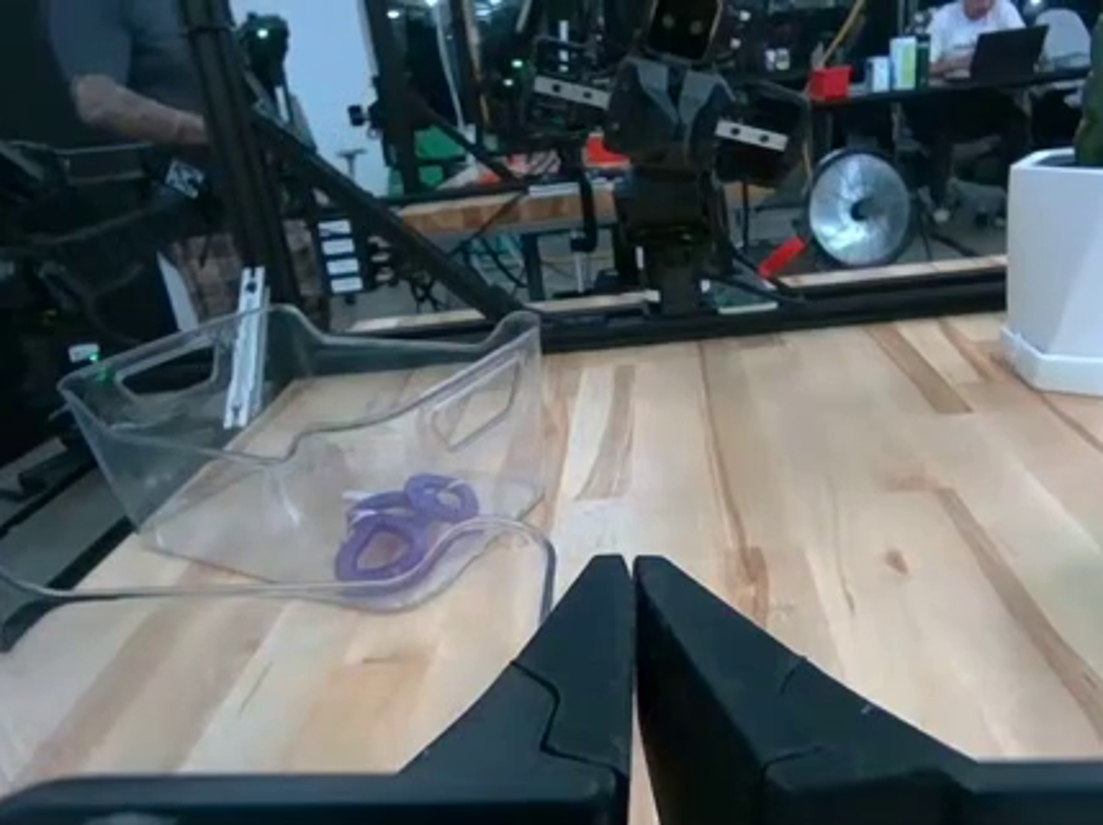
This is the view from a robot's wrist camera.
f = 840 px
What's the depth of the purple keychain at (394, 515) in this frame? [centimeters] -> 41.4 cm.
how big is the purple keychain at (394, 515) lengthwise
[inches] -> 3.2 in.
